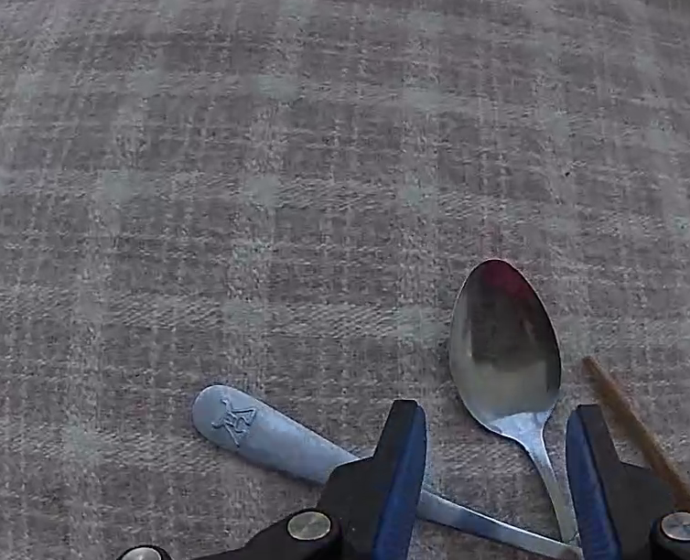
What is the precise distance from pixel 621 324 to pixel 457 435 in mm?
66

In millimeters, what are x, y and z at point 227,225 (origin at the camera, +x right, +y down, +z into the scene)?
(-36, -16, 167)

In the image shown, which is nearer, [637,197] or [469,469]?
[469,469]

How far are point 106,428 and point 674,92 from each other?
0.798 feet

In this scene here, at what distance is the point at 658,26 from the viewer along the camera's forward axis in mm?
209

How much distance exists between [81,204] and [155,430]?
7.3 centimetres

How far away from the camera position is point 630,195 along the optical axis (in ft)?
0.594

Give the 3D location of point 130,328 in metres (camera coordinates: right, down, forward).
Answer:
(-0.063, 0.014, 0.156)

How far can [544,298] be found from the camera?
16.6 cm

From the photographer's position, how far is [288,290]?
0.162 m

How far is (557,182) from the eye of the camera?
0.179 metres

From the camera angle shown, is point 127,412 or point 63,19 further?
point 63,19

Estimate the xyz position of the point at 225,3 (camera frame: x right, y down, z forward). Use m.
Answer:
(-0.050, -0.101, 0.192)

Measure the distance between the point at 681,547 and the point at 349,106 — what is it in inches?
6.28

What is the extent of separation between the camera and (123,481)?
142mm

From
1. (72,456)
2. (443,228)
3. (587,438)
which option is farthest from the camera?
(443,228)

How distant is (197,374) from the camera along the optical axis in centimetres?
15.3

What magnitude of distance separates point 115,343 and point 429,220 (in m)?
0.102

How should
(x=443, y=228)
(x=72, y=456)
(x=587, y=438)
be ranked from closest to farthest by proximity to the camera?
(x=587, y=438) → (x=72, y=456) → (x=443, y=228)

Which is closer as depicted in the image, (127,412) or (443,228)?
(127,412)

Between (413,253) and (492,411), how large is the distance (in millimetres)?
52

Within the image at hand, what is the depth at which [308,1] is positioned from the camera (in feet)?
0.639

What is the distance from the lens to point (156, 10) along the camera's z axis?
18.9cm
